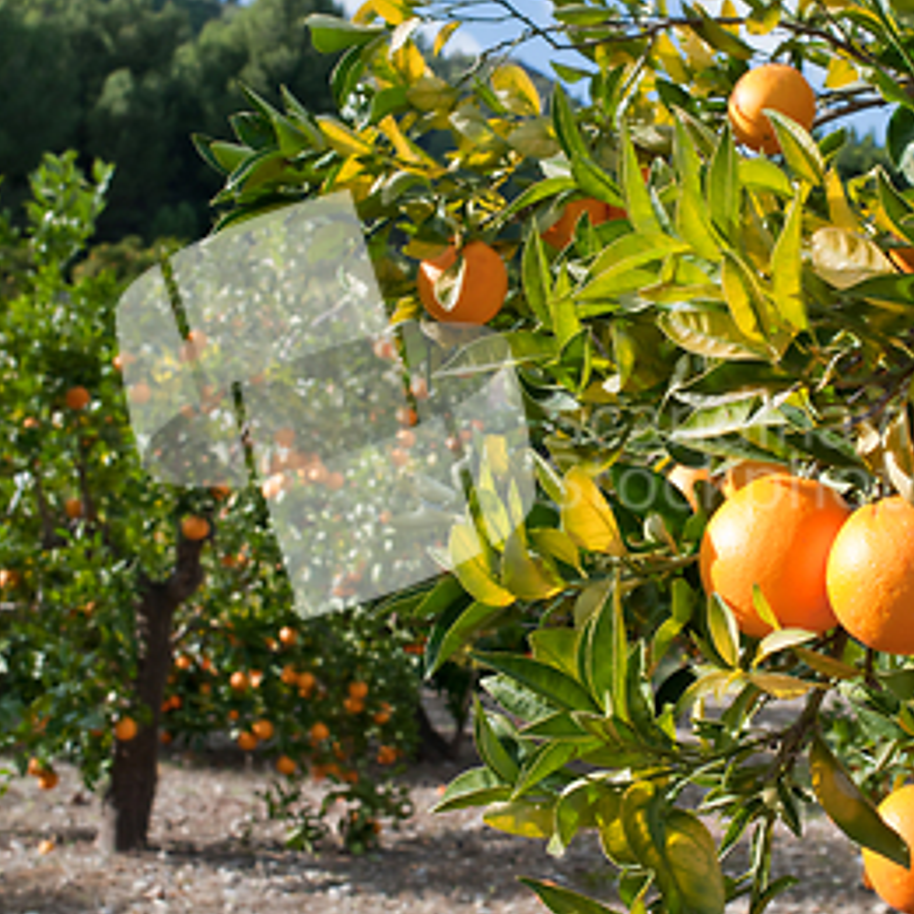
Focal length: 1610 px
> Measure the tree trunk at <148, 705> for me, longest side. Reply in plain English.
The estimate for the length of the tree trunk at <148, 705> is 0.71 metres.
